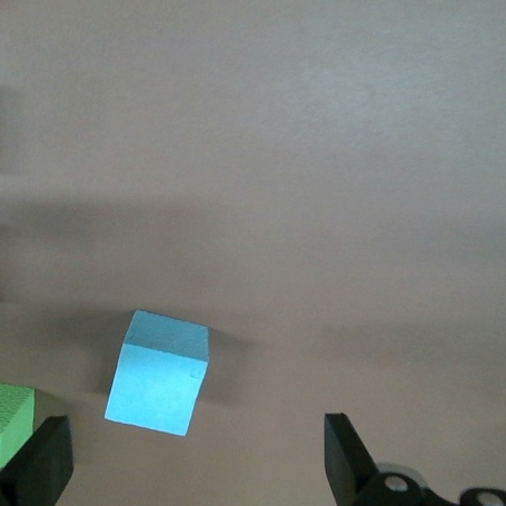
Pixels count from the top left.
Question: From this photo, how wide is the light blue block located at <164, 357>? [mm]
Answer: 58

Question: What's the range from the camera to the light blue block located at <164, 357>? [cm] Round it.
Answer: 29

